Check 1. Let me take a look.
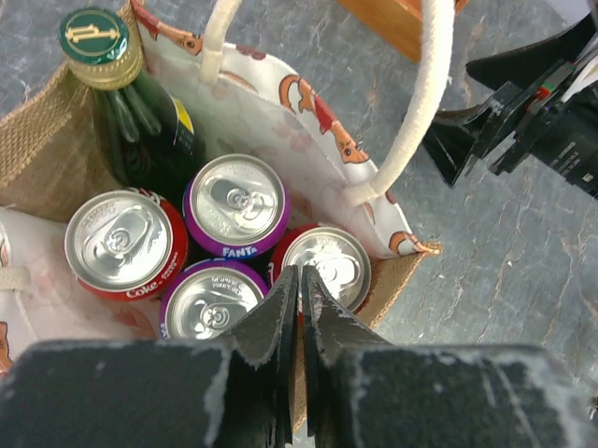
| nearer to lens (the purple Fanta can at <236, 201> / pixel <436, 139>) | The purple Fanta can at <236, 201>. |
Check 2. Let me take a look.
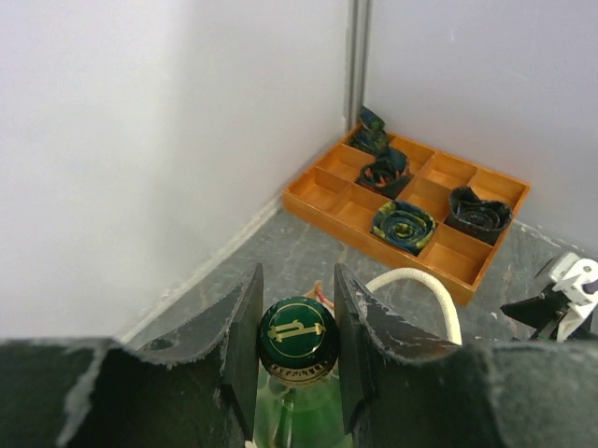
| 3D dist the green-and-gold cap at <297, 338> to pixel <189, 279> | 0.486 metres. |
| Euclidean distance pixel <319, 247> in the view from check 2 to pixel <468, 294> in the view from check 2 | 0.238 metres. |
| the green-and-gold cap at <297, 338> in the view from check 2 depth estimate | 0.114 metres. |
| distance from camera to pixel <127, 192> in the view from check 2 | 0.423 metres. |
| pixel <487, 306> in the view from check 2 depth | 0.530 metres. |
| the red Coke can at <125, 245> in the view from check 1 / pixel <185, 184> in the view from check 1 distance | 0.058 metres. |
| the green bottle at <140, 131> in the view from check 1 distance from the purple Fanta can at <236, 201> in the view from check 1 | 0.062 metres. |
